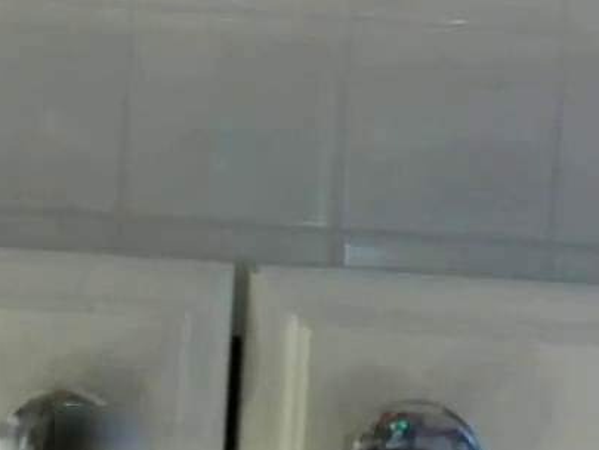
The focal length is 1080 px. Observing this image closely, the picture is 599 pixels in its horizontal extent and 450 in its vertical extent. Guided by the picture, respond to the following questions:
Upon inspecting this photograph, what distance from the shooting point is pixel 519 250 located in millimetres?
586

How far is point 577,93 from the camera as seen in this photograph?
23.37 inches

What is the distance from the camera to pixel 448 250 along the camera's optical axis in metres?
0.581

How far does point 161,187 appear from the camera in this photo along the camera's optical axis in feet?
1.851

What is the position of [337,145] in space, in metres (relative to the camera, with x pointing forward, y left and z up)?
(0.576, -0.019, 0.041)

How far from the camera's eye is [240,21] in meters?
0.573

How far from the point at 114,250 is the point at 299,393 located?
329mm

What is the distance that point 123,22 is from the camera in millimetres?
566

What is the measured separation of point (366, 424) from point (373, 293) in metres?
0.031

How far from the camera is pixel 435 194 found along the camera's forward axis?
0.582 meters

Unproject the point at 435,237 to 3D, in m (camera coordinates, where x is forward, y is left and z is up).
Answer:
(0.581, -0.070, -0.007)

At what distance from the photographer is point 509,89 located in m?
0.589

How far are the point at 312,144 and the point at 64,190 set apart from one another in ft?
0.432

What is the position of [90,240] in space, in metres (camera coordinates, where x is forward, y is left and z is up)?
(0.559, 0.109, -0.008)

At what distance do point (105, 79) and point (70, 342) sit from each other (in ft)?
1.109

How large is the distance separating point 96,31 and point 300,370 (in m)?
0.359

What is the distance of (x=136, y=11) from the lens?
1.861 ft
